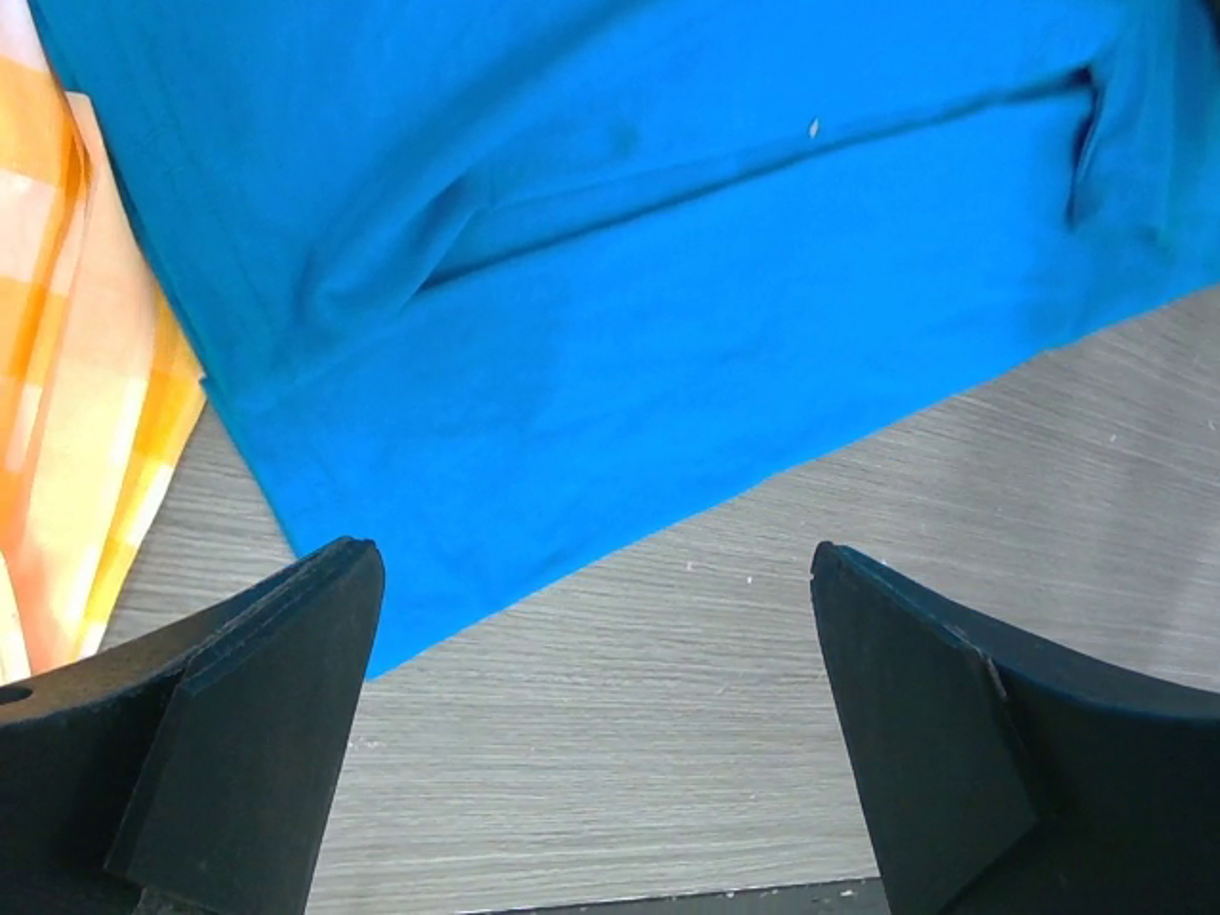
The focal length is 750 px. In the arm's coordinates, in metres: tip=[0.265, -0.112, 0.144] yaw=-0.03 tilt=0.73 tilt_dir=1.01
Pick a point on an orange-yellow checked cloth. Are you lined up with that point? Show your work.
Orange-yellow checked cloth: pixel (100, 372)
Spot straight below the gripper: (447, 428)
Offset right in the image ≈ -0.099 m
Offset up in the image ≈ 0.026 m
Image right, in the arm's axes = (cos(yaw), sin(yaw)) = (cos(-0.03), sin(-0.03)) = (1.000, -0.030)
Image up, in the arm's axes = (-sin(yaw), cos(yaw)) = (0.030, 1.000)
Move = offset right × image right + offset up × image up = -0.099 × (1.000, -0.030) + 0.026 × (0.030, 1.000) = (-0.098, 0.029) m
New position = tip + move = (0.265, -0.112) + (-0.098, 0.029) = (0.167, -0.083) m
Length of the move = √((-0.098)² + 0.029²) = 0.102 m
Lined up (within 0.02 m)? 0.102 ≥ 0.02, so no
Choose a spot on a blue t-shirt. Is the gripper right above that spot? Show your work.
Blue t-shirt: pixel (527, 275)
Spot straight below the gripper: (447, 428)
Offset right in the image ≈ 0.030 m
Offset up in the image ≈ 0.051 m
Image right, in the arm's axes = (cos(yaw), sin(yaw)) = (cos(-0.03), sin(-0.03)) = (1.000, -0.030)
Image up, in the arm's axes = (-sin(yaw), cos(yaw)) = (0.030, 1.000)
Move = offset right × image right + offset up × image up = 0.030 × (1.000, -0.030) + 0.051 × (0.030, 1.000) = (0.032, 0.050) m
New position = tip + move = (0.265, -0.112) + (0.032, 0.050) = (0.297, -0.062) m
Length of the move = √(0.032² + 0.050²) = 0.059 m
Lined up (within 0.02 m)? 0.059 ≥ 0.02, so no
